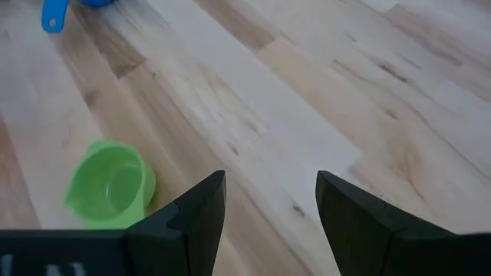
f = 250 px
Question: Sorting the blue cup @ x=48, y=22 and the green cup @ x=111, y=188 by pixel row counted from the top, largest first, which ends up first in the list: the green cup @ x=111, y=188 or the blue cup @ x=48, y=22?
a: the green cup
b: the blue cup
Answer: a

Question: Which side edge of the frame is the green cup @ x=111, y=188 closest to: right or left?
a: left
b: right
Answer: a

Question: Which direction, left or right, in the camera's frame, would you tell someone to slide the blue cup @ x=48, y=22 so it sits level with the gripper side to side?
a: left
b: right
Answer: b

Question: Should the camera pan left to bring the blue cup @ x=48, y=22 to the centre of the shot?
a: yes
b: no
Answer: a

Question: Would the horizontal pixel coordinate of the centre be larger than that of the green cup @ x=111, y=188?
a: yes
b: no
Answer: a

